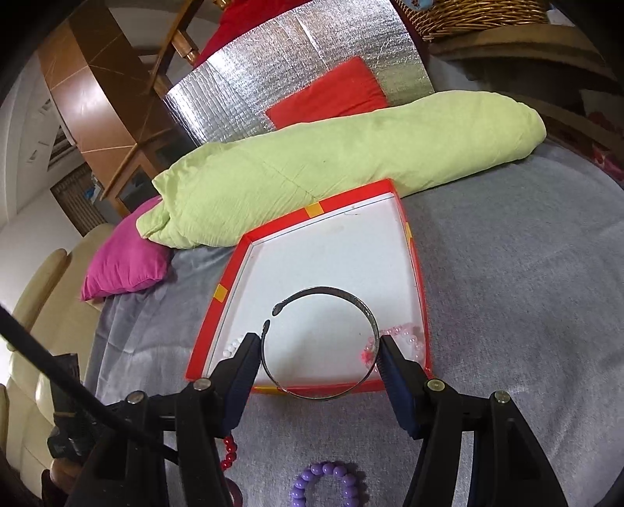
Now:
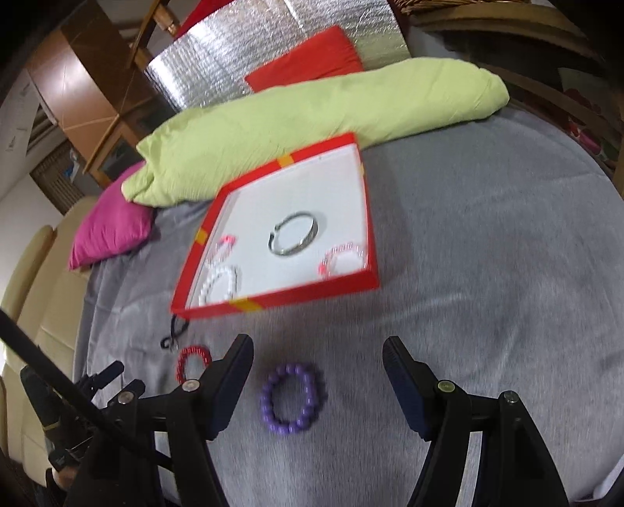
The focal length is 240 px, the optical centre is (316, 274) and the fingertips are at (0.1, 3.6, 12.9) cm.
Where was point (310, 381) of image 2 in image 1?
[350, 484]
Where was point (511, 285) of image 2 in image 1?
[568, 369]
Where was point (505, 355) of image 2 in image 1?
[556, 448]
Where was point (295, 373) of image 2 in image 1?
[333, 473]
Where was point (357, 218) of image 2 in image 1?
[403, 289]
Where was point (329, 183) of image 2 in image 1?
[367, 242]
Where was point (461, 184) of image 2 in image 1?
[514, 244]
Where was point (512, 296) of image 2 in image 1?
[568, 382]
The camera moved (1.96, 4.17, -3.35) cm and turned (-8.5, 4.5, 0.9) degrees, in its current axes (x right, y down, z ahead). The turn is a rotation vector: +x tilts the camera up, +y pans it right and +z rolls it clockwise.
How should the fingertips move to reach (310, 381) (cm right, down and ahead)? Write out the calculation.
Same point in image 1: (350, 484)
Lens distortion: too large to triangulate
Estimated depth ≈ 16.9 cm
Right of the camera ≈ -0.4 cm
Down from the camera ≈ 8.1 cm
From the fingertips = (right, down, depth) - fingertips = (-0.4, 8.1, 16.9) - (0.1, 3.6, 12.9) = (-0.5, 4.5, 4.0) cm
If I closed now, would that point be between the fingertips? no
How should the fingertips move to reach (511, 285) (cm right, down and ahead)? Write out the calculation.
Same point in image 1: (568, 369)
Lens distortion: too large to triangulate
Estimated depth ≈ 14.2 cm
Right of the camera ≈ 15.3 cm
Down from the camera ≈ 0.8 cm
From the fingertips = (right, down, depth) - fingertips = (15.3, 0.8, 14.2) - (0.1, 3.6, 12.9) = (15.2, -2.8, 1.3) cm
If I closed now, would that point be between the fingertips? no
